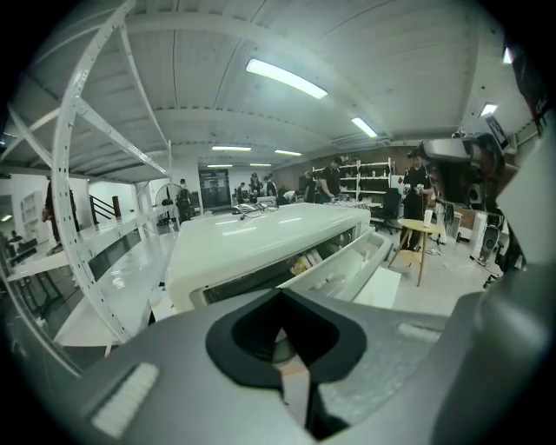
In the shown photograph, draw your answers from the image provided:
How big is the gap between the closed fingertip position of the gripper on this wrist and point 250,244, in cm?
6.6

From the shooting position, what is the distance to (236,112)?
2313mm

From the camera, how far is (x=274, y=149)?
471.4 centimetres

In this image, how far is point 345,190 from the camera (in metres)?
4.204

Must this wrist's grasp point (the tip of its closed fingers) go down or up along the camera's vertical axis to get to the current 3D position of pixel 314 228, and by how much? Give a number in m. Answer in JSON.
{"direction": "up", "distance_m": 0.047}

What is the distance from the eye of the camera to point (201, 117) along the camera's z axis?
6.821ft

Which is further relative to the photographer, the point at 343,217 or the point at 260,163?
the point at 260,163

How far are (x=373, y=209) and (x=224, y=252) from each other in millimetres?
4528

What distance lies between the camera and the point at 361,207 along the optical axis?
8.084ft

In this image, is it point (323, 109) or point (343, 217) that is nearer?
point (343, 217)

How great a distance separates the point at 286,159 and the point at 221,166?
8.256 feet

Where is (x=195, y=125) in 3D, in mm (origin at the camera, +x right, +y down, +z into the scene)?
(-2074, -2461, 2486)

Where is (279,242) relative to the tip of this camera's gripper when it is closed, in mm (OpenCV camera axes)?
(-8, -32, 46)

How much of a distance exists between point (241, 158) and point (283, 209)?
5.145 meters

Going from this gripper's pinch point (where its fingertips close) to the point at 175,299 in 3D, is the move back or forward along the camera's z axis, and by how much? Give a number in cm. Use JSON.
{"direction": "back", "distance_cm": 2.3}

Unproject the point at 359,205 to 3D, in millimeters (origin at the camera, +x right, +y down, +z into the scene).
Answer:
(1610, -370, 2378)

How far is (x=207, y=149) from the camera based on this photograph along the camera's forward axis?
3991 mm

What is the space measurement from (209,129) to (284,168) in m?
3.038

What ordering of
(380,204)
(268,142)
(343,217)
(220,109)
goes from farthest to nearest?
(268,142) → (380,204) → (220,109) → (343,217)

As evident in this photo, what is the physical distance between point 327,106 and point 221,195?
14.626 ft

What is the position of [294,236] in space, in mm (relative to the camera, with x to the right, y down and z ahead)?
(20, 17, 168)

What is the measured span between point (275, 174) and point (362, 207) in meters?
3.610

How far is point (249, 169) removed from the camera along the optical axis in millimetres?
4753

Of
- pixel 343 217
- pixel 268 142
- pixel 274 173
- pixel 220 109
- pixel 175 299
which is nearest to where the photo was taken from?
pixel 175 299

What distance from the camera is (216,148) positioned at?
3.259 m

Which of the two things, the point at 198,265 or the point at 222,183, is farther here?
the point at 222,183

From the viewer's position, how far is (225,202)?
16.304ft
